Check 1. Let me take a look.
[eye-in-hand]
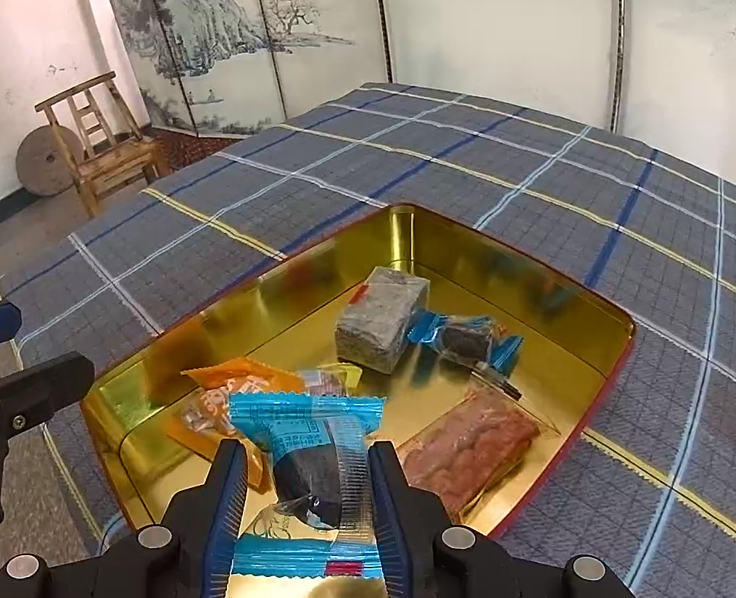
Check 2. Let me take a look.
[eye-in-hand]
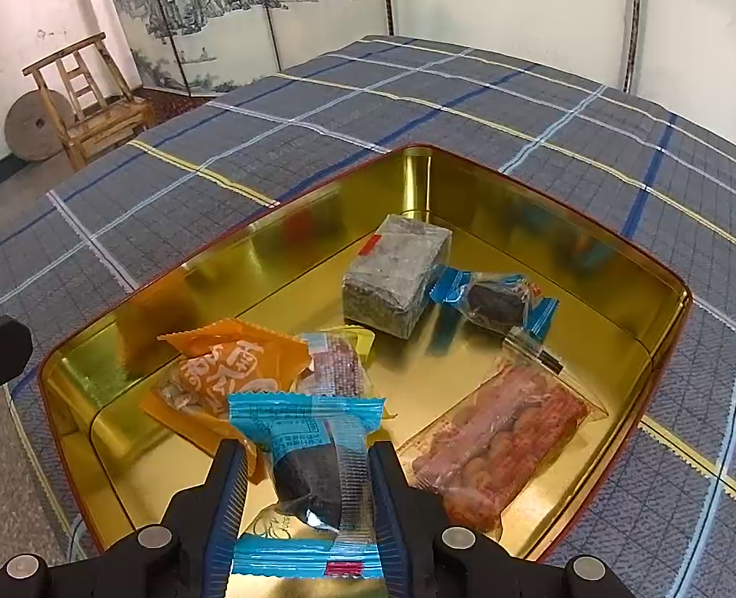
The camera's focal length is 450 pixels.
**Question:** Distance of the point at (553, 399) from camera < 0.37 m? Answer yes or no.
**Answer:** yes

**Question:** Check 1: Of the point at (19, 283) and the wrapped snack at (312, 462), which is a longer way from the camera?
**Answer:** the point at (19, 283)

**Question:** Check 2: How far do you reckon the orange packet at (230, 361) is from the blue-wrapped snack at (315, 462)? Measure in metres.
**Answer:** around 0.073 m

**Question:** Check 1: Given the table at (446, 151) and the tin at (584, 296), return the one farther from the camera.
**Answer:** the table

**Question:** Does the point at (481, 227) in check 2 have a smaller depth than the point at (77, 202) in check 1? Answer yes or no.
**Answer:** yes

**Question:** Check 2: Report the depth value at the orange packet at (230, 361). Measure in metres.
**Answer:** around 0.162 m

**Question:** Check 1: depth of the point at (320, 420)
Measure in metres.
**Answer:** around 0.112 m

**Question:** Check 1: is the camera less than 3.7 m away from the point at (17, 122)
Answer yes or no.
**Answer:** yes

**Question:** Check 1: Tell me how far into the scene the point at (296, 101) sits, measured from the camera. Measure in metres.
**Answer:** around 1.237 m

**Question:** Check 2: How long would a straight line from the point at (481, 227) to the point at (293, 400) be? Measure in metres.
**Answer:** around 0.177 m

